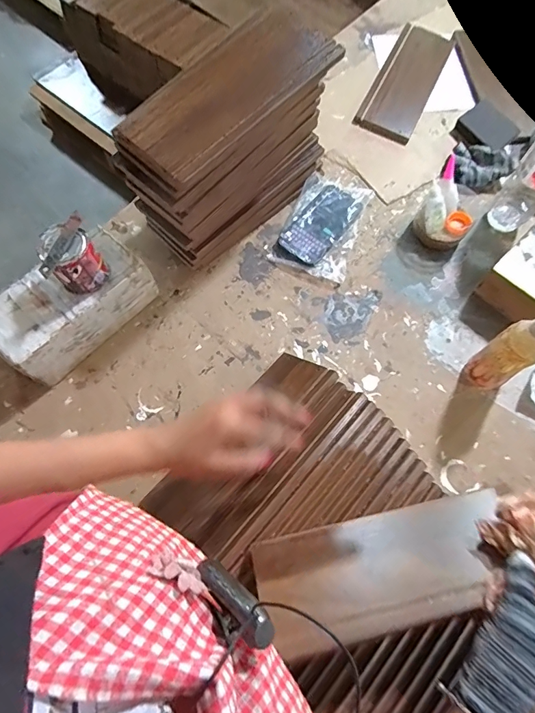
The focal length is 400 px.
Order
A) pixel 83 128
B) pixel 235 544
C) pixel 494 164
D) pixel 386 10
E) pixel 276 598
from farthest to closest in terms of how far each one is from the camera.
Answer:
pixel 83 128 → pixel 386 10 → pixel 494 164 → pixel 235 544 → pixel 276 598

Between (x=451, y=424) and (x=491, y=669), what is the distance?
0.344 meters

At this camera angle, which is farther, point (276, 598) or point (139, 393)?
point (139, 393)

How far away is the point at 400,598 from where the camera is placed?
1.202ft

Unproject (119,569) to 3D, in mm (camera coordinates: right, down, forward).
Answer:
(-83, 120, 226)

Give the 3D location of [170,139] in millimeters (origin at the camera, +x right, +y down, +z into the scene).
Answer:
(-119, -267, 493)

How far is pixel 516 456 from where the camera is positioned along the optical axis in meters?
0.594

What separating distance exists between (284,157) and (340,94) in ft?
1.013

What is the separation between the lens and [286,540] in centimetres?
43.0

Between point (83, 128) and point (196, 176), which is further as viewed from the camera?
point (83, 128)

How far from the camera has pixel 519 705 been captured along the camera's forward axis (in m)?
0.301

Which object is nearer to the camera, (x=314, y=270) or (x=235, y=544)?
(x=235, y=544)

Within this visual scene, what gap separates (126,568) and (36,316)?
44.0cm

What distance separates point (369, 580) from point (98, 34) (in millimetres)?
2728

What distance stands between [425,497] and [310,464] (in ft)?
0.453

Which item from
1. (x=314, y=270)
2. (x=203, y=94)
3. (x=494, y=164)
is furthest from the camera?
(x=494, y=164)

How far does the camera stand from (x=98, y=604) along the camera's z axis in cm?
20.0

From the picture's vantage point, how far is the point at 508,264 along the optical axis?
63.4 centimetres

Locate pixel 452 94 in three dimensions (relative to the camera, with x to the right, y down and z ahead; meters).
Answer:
(0.398, -0.563, 0.864)

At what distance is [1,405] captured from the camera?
608 millimetres

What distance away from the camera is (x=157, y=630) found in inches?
8.29

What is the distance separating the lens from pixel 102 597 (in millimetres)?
204

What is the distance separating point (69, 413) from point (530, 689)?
0.605 m
